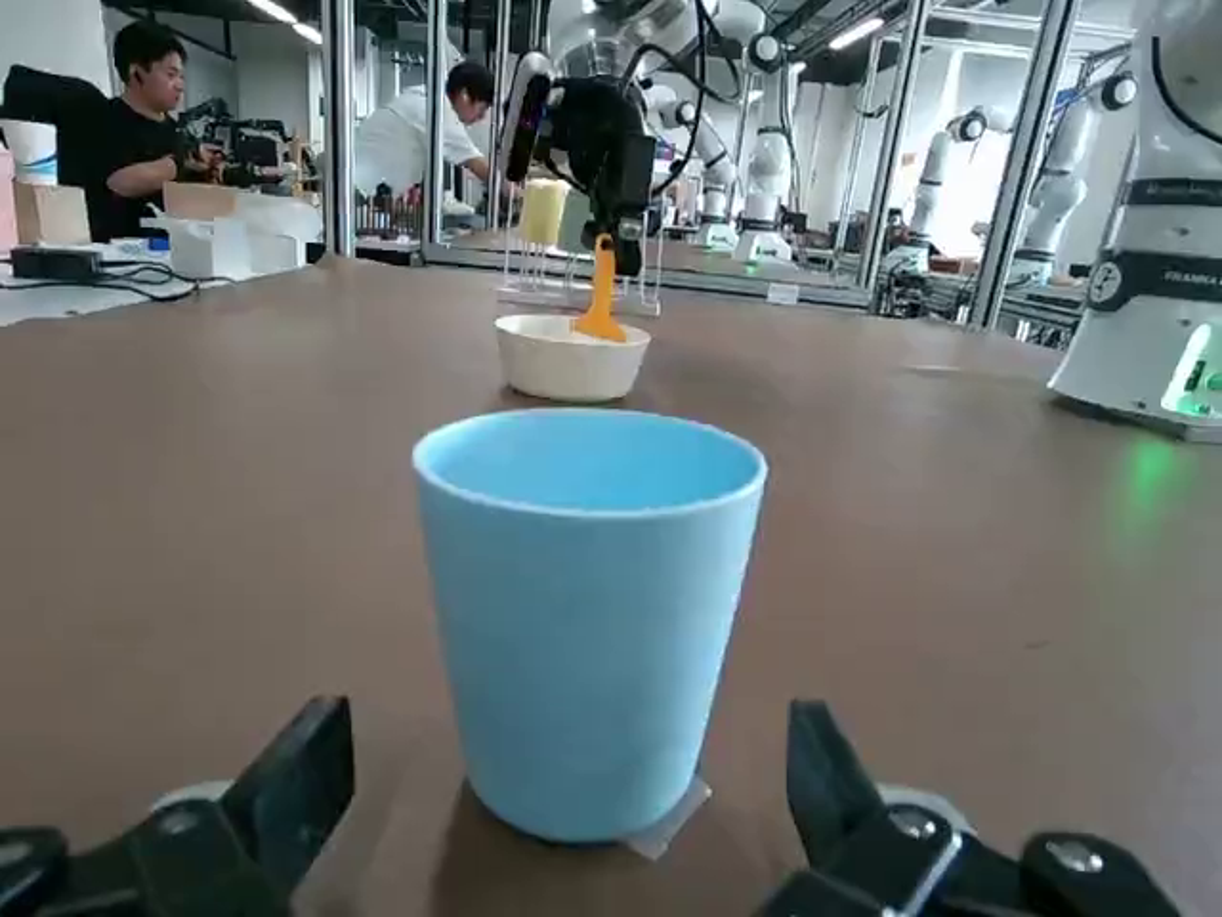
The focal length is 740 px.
| max dimension of the blue cup at (587, 619) | 9.8 centimetres |
| the blue cup at (587, 619) span across | 6.2 centimetres |
| camera-to-blue cup at (587, 619) distance | 13.5 centimetres |
